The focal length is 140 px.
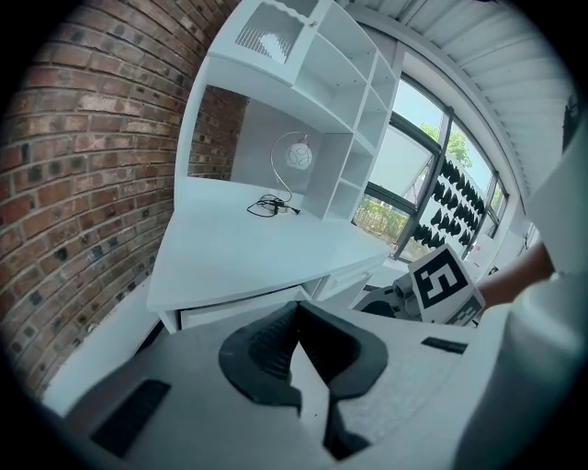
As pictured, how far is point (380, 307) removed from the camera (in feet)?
0.601

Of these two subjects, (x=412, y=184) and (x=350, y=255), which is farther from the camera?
(x=412, y=184)

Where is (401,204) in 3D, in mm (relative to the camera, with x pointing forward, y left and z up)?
(1403, -1246, 347)

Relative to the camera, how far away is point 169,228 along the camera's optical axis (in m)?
0.296

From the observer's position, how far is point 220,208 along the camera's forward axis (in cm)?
51.2

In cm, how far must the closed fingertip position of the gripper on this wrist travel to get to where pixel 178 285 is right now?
21.4

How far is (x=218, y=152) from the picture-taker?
82.8 centimetres

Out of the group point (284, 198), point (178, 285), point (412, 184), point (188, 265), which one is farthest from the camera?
point (412, 184)

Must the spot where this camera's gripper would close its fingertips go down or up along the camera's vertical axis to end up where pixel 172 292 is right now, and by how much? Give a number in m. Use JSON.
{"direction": "down", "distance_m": 0.039}

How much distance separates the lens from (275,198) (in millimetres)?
749

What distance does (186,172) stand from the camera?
0.507 metres

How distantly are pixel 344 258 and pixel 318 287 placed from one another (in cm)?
13.4

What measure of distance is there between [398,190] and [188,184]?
201.6 cm

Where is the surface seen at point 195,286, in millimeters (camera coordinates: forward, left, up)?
(192, 166, -89)

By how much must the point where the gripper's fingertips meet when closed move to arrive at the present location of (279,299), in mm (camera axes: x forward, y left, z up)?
(290, 57, -150)

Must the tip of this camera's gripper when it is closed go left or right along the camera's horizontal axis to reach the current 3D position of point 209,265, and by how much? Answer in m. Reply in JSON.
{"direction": "left", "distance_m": 0.177}

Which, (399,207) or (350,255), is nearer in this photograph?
(350,255)

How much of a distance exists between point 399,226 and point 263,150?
6.066 feet

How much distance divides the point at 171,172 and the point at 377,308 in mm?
901

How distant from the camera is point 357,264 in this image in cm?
48.1

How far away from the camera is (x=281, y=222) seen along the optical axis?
0.573m

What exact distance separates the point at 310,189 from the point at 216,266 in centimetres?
77.7

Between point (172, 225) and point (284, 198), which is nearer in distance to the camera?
point (172, 225)

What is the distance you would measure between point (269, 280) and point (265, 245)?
13.3 centimetres

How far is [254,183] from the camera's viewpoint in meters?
1.146

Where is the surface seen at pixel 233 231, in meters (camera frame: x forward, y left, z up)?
(0.389, 0.182, 0.005)

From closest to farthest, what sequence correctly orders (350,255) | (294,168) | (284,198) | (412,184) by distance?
(350,255), (294,168), (284,198), (412,184)
